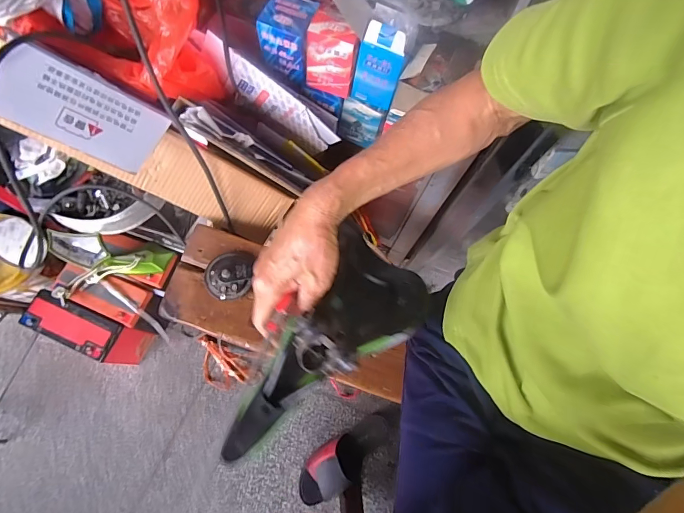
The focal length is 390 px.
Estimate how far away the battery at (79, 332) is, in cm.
81.6
